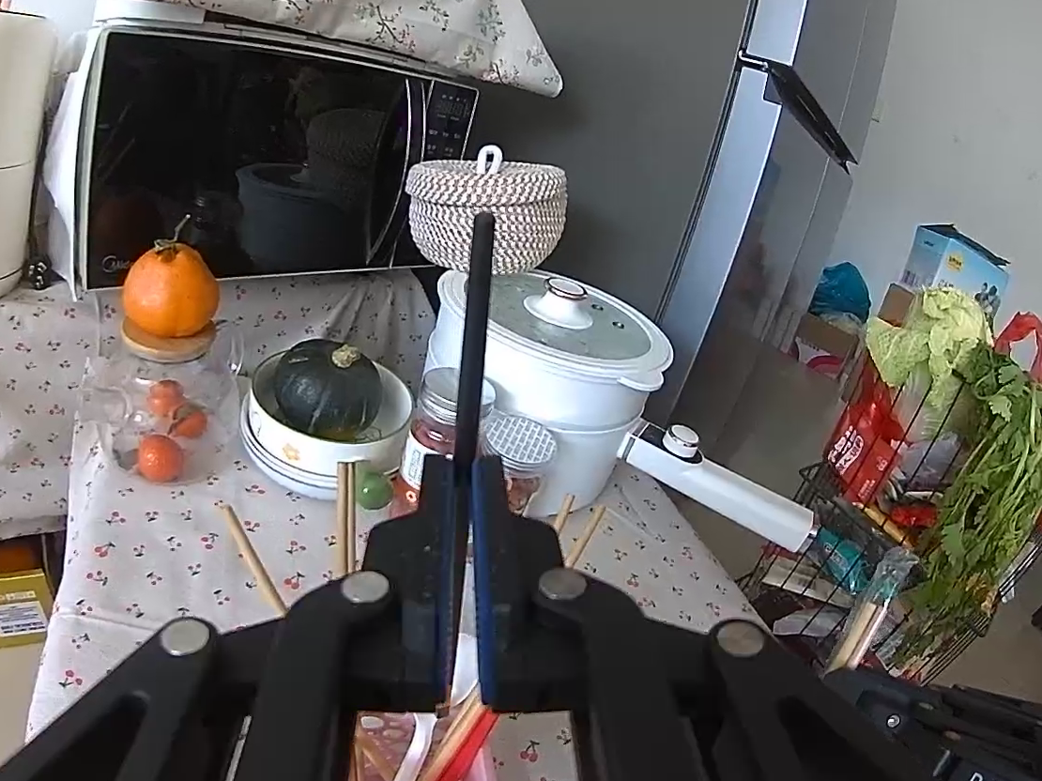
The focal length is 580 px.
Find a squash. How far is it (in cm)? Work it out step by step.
Pixel: (327, 386)
Endpoints: (274, 378), (382, 400)
Size in the image = sqrt((382 - 274)^2 + (400 - 378)^2) = 110 px
True size: about 9.9 cm
Depth = focal length * true size / size in the image = 580 * 9.9 / 110 = 52.2 cm
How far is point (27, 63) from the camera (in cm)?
39.2
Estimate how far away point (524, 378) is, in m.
0.468
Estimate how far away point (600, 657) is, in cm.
6.3
